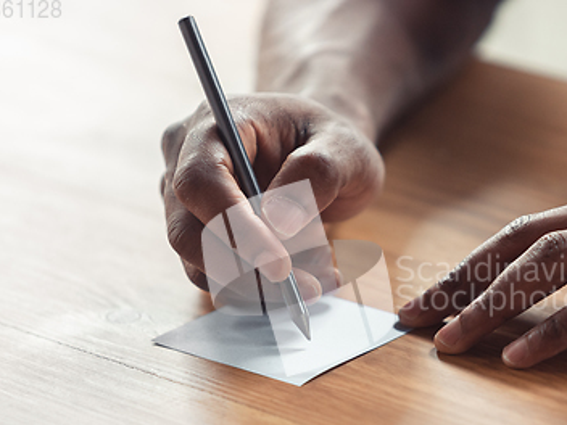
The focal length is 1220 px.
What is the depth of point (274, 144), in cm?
56.2
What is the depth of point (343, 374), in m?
0.48
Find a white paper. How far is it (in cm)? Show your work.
Pixel: (293, 346)
Edge pixels: (158, 343), (403, 330)
Size in pixels = √((403 − 158)² + (343 − 330)²) = 245 px
True size ≈ 10.2 cm
Distance from the camera = focal length × true size ÷ size in pixels = 1220 × 10.2 ÷ 245 = 50.8 cm
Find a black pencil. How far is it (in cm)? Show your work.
Pixel: (239, 155)
Edge pixels: (187, 16), (310, 338)
Size in pixels = √((310 − 187)² + (338 − 16)²) = 345 px
True size ≈ 14.8 cm
Distance from the camera = focal length × true size ÷ size in pixels = 1220 × 14.8 ÷ 345 = 52.3 cm
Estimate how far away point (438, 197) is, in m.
0.63
